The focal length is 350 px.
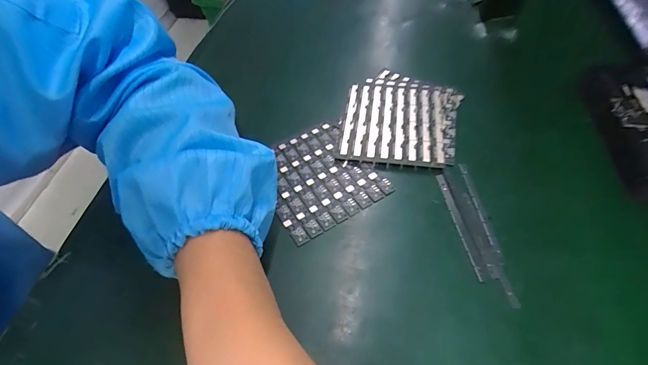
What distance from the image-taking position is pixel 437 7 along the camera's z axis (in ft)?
1.632

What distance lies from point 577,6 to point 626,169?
0.815 feet

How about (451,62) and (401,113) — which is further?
(451,62)

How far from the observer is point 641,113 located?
31.0 cm

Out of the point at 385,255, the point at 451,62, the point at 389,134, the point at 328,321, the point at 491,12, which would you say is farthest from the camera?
the point at 451,62

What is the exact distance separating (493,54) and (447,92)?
0.637ft

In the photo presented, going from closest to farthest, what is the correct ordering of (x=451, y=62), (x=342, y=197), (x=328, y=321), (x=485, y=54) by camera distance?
(x=328, y=321) → (x=342, y=197) → (x=485, y=54) → (x=451, y=62)

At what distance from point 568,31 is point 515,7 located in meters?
0.108

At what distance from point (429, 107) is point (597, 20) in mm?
292

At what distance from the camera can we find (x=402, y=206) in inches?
11.24

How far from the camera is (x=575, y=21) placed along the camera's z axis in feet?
1.461

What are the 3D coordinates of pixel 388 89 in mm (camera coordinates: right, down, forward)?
(67, -97, 362)

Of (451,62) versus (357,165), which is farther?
(451,62)

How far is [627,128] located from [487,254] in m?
0.186

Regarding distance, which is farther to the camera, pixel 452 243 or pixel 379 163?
pixel 379 163

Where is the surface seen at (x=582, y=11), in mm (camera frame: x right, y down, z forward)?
(321, -212, 431)

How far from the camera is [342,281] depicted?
24.8cm

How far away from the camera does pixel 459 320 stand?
0.229 metres

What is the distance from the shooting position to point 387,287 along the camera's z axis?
24.4 cm

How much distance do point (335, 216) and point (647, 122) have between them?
0.285m

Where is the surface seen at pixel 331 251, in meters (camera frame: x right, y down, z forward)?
(0.006, 0.052, 0.262)

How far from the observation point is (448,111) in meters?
0.345

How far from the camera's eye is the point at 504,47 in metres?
0.470
